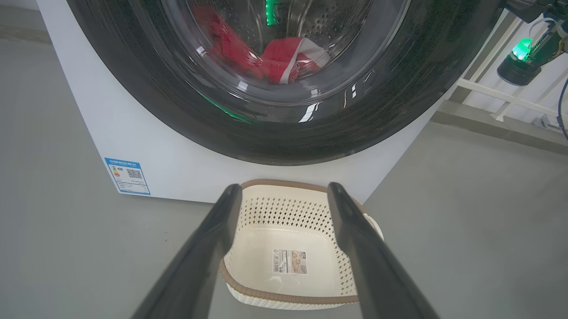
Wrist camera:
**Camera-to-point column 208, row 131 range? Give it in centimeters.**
About 39.8 cm.

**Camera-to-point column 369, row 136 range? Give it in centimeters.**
About 37.1 cm.

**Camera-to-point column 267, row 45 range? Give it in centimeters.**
About 40.4 cm.

